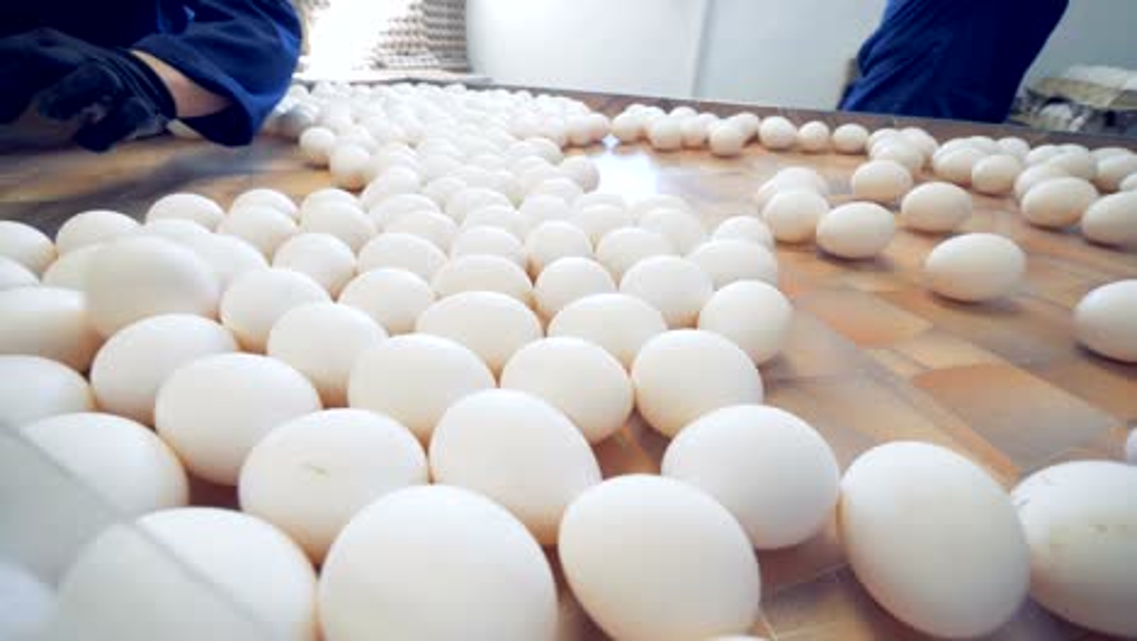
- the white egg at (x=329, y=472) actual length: 55 millimeters.
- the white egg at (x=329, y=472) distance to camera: 229 millimeters.
